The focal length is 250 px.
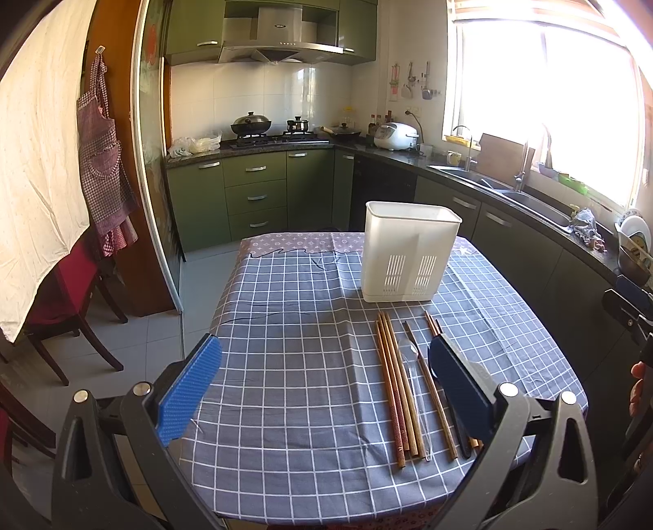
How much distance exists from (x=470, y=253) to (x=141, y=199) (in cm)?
132.3

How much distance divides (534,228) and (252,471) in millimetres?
1035

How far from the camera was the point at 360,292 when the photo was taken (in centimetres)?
44.3

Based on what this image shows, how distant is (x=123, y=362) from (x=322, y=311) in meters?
1.294

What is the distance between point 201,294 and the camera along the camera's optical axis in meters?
1.479

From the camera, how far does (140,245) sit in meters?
1.040

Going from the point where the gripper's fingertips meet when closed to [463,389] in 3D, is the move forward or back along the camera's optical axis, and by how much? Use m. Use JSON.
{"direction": "back", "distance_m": 0.059}

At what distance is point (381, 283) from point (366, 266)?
38 millimetres

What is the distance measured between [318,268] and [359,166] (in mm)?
1326

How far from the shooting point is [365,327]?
0.371 metres

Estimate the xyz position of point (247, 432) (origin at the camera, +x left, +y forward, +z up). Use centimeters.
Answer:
(8.5, 22.6, -18.4)

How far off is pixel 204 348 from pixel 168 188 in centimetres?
183.9

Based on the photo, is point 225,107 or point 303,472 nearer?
point 303,472

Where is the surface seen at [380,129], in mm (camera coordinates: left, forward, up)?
(-415, 1637, 1024)

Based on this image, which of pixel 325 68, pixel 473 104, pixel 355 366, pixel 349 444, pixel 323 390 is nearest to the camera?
pixel 349 444

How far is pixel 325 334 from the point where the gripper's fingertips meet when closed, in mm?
237

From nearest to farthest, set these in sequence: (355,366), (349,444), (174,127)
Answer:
(349,444) → (355,366) → (174,127)

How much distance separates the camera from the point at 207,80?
1505 millimetres

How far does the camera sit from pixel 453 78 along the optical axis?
49.21 inches

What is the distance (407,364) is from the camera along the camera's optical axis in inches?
12.32

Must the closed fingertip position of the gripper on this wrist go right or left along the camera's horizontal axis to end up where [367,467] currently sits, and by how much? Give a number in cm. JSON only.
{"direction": "right", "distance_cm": 4.5}

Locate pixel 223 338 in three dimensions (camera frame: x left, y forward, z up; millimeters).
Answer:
(149, 339, -106)

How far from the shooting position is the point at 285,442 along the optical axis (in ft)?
0.723

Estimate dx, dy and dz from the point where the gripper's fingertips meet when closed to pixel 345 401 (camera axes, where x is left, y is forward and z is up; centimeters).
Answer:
(-2.6, 13.7, -12.5)

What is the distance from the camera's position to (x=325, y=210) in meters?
2.127

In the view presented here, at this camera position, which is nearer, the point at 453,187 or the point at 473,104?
the point at 453,187

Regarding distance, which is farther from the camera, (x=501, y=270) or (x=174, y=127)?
(x=174, y=127)
